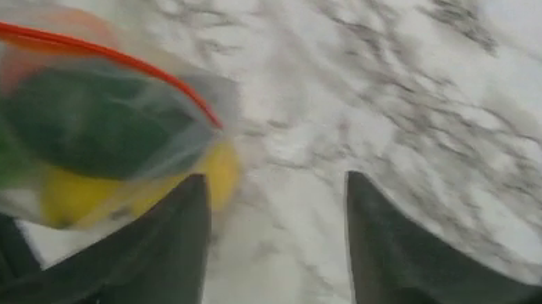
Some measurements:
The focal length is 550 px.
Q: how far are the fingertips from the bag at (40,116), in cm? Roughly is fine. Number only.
14
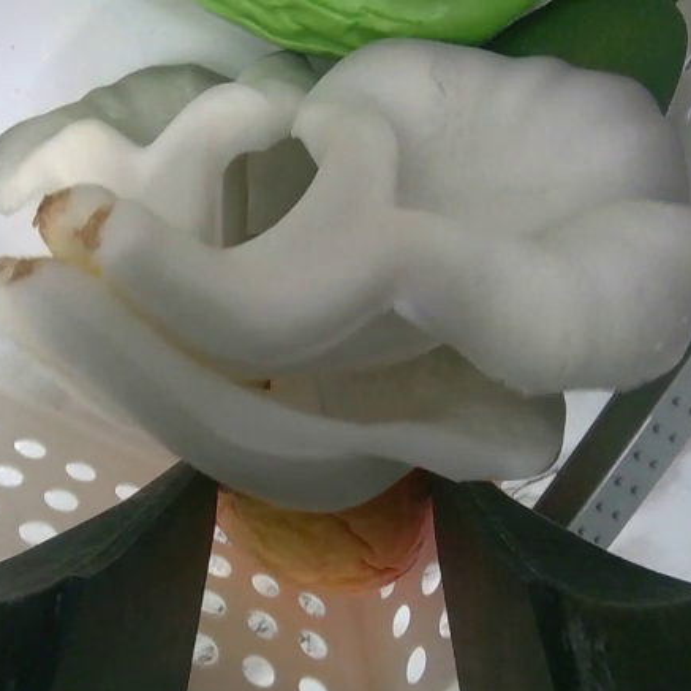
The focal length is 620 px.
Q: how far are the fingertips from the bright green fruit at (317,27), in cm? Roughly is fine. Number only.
9
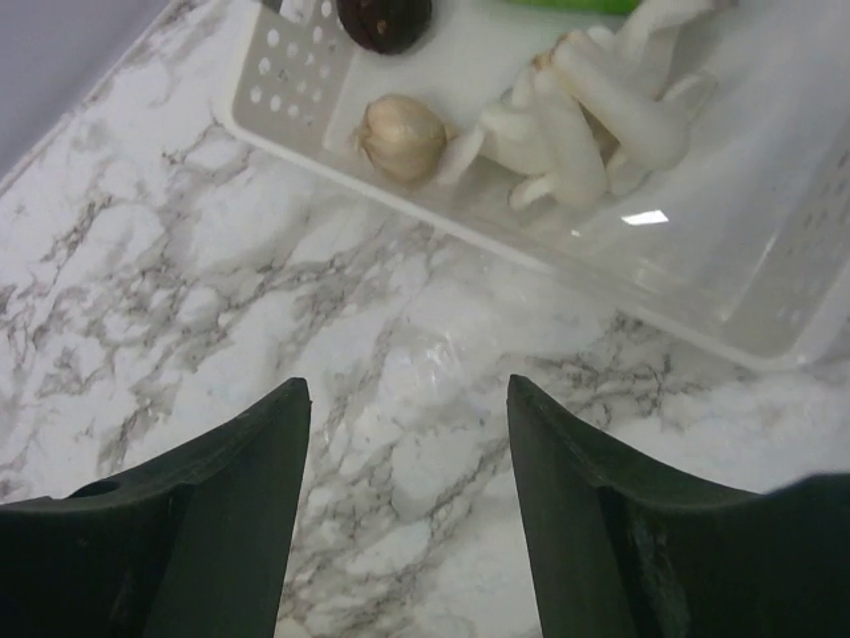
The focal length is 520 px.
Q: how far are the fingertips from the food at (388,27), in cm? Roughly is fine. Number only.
23
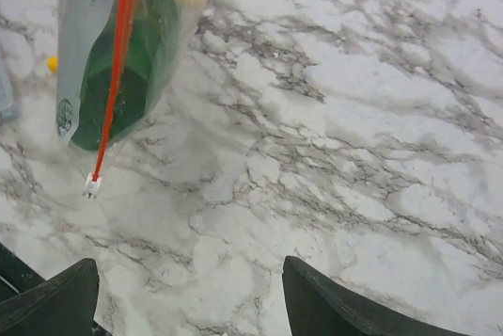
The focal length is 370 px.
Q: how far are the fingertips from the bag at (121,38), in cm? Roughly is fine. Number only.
15
